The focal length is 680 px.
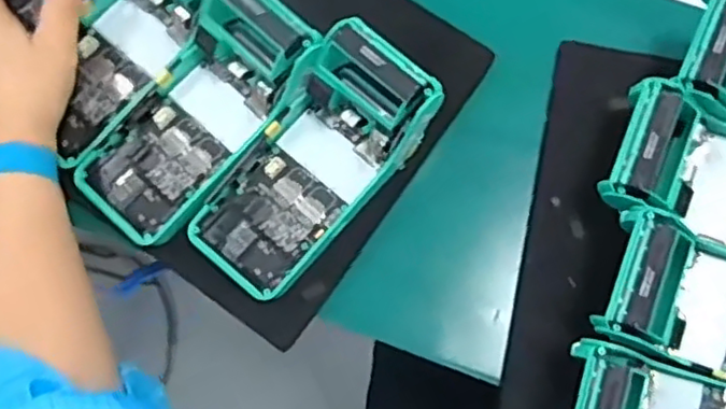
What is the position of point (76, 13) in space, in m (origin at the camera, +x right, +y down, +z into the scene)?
(-0.185, -0.124, 0.465)

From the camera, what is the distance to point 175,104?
1.518 ft

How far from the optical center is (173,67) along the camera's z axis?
0.459 metres

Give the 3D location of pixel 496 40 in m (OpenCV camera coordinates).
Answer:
(0.095, -0.115, 0.473)

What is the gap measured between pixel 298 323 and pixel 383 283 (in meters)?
0.062

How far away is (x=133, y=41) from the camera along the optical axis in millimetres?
476

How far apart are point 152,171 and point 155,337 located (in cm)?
79.7

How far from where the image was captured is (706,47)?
38.4 centimetres

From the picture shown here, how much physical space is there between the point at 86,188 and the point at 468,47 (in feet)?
0.894

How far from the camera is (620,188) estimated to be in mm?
381

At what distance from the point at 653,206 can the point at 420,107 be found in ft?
0.487

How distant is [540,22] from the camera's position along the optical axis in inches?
18.73

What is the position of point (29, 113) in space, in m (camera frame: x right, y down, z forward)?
(-0.200, -0.054, 0.431)

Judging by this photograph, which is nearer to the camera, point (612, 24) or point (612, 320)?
point (612, 320)

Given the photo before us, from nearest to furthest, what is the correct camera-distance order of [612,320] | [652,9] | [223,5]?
[612,320] < [223,5] < [652,9]

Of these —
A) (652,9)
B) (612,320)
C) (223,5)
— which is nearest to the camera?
(612,320)

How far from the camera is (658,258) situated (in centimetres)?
36.0

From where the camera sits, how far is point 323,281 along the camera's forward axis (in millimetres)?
439

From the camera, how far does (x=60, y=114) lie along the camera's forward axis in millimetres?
449

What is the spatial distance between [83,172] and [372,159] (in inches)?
7.36

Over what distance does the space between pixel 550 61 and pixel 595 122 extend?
0.182 ft

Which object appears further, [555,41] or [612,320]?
[555,41]
